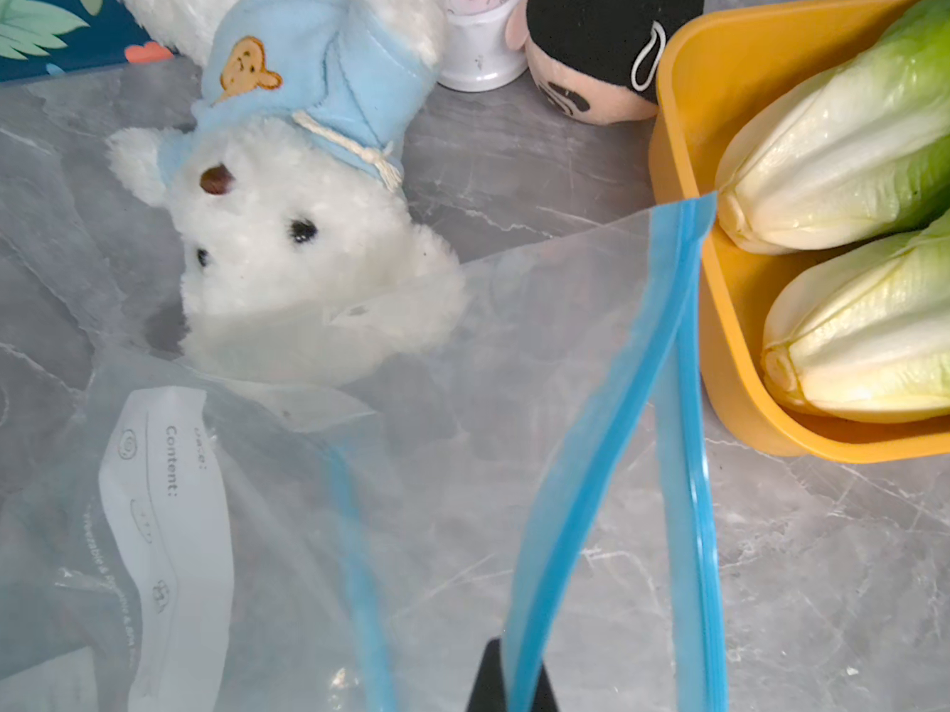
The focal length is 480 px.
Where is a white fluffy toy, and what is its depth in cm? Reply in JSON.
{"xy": [303, 258], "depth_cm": 21.4}
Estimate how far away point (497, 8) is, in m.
0.30
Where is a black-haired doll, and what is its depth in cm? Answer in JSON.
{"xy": [605, 28], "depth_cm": 26.6}
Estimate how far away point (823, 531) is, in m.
0.27
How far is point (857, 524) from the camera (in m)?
0.28
